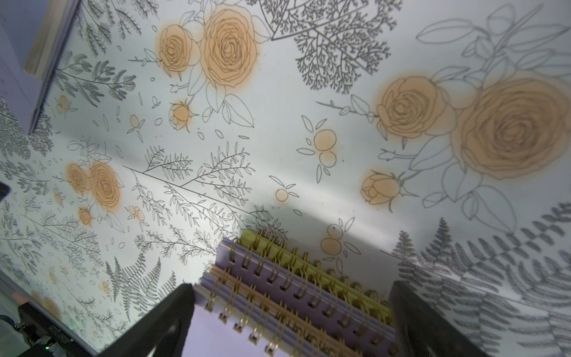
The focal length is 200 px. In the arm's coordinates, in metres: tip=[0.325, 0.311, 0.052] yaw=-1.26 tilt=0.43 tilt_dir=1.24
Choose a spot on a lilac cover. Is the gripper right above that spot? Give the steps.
Lilac cover: pixel (298, 304)
Spot straight below the gripper: (306, 256)
Offset right in the image ≈ 0.002 m
Offset up in the image ≈ -0.014 m
Image right, in the arm's axes = (cos(yaw), sin(yaw)) = (cos(-1.26), sin(-1.26)) = (0.306, -0.952)
Image up, in the arm's axes = (-sin(yaw), cos(yaw)) = (0.952, 0.306)
Move = offset right × image right + offset up × image up = 0.002 × (0.306, -0.952) + (-0.014) × (0.952, 0.306) = (-0.013, -0.006) m
New position = tip + move = (0.325, 0.311) + (-0.013, -0.006) = (0.312, 0.305) m
Length of the move = √((-0.013)² + (-0.006)²) = 0.014 m
Lined up (within 0.02 m)? 0.014 < 0.02, so yes
